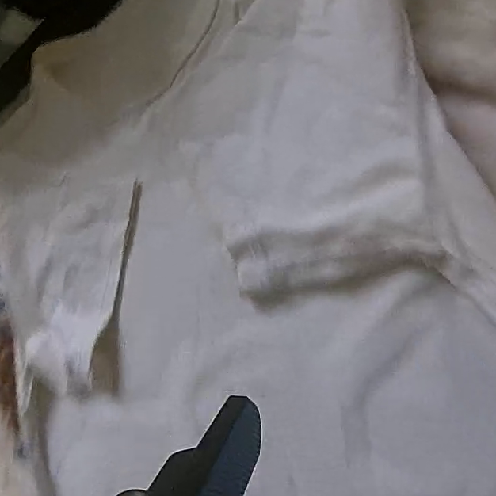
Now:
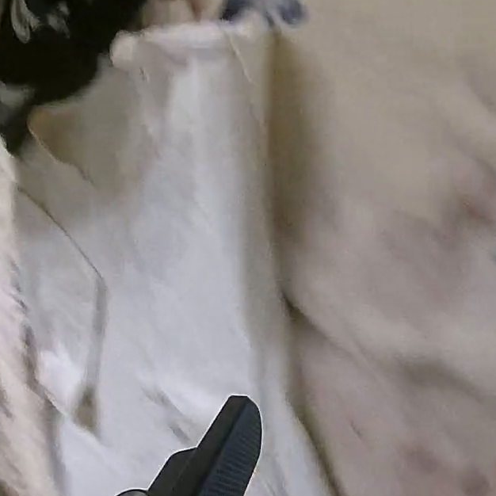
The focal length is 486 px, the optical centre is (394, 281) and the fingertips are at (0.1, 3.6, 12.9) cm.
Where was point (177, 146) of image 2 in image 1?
out of view
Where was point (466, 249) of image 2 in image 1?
out of view
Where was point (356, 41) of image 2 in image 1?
out of view
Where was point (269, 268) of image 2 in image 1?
[412, 54]
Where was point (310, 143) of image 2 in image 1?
out of view
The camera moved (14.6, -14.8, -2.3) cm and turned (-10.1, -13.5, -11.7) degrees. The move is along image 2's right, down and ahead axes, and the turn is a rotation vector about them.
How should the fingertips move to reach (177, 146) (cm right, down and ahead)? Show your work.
Match in image 1: out of view, so can't triangulate
Estimated depth ≈ 26.0 cm
Right of the camera ≈ -12.9 cm
Down from the camera ≈ -8.0 cm
Offset = (right, down, depth) - fingertips = (-12.9, -8.0, 26.0) - (0.1, 3.6, 12.9) = (-13.0, -11.6, 13.1) cm
Between the fingers? no
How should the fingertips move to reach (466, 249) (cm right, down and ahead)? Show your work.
Match in image 1: out of view, so can't triangulate
Estimated depth ≈ 18.6 cm
Right of the camera = (x - centre x) · depth / focal length = (466 - 394) · 18.6 / 486 = 2.8 cm
Down from the camera = (y - centre y) · depth / focal length = (249 - 281) · 18.6 / 486 = -1.2 cm
Offset = (right, down, depth) - fingertips = (2.8, -1.2, 18.6) - (0.1, 3.6, 12.9) = (2.7, -4.8, 5.7) cm
Between the fingers? no
